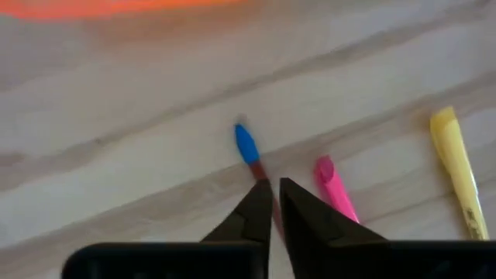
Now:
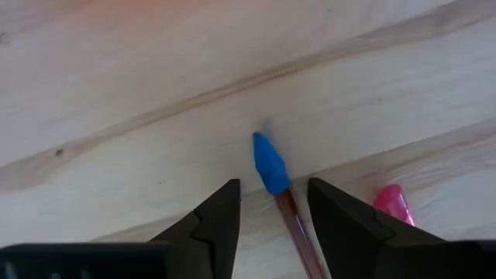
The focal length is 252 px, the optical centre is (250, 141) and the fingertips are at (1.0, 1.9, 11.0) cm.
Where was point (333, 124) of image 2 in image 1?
[286, 117]
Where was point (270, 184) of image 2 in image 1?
[246, 157]
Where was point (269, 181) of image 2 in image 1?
[245, 155]
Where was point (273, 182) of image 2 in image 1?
[248, 156]
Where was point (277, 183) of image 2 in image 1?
[251, 156]
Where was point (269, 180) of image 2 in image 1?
[245, 154]
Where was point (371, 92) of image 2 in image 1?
[308, 98]
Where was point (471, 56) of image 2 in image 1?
[364, 76]
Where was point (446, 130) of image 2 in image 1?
[357, 119]
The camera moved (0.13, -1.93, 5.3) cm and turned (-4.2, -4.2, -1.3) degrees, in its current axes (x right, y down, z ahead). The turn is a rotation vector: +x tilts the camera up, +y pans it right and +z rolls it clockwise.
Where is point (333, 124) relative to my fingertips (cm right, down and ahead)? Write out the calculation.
In image 1: (286, 117)
Lens distortion: small
With the camera's turn undone = (286, 117) rotated by (4.2, 4.2, 1.3) degrees = (306, 99)
Shift in x = 306 - 333 = -27 px
Pixels from centre = 306 - 250 = 56 px
Depth = (focal length × move right - pixels from centre × move ahead) / shift = (252 × 0.13 - 56 × 5.3) / (-27) = (32.76 - 296.8) / (-27) = -264.04 / (-27) = 9.8 cm
Right of the camera = (x - centre x) × depth / focal length = (333 - 250) × 9.8 / 252 = 3.2 cm
Down from the camera = (y - centre y) × depth / focal length = (124 - 141) × 9.8 / 252 = -0.7 cm
Offset = (right, down, depth) - fingertips = (3.2, -0.7, 9.8) - (1.0, 1.9, 11.0) = (2.2, -2.6, -1.2) cm
If I closed now, would that point be between the fingertips? no
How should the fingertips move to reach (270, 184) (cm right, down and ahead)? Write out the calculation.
In image 1: (246, 157)
Lens distortion: small
With the camera's turn undone = (246, 157) rotated by (4.2, 4.2, 1.3) degrees = (264, 139)
Shift in y = 139 - 184 = -45 px
Pixels from centre = 139 - 141 = -2 px
Depth = (focal length × move down - pixels from centre × move ahead) / shift = (252 × (-1.93) - (-2) × 5.3) / (-45) = (-486.36 - (-10.6)) / (-45) = -475.76 / (-45) = 10.6 cm
Right of the camera = (x - centre x) × depth / focal length = (270 - 250) × 10.6 / 252 = 0.8 cm
Down from the camera = (y - centre y) × depth / focal length = (184 - 141) × 10.6 / 252 = 1.8 cm
Offset = (right, down, depth) - fingertips = (0.8, 1.8, 10.6) - (1.0, 1.9, 11.0) = (-0.2, -0.1, -0.4) cm
If I closed now, would that point be between the fingertips? yes
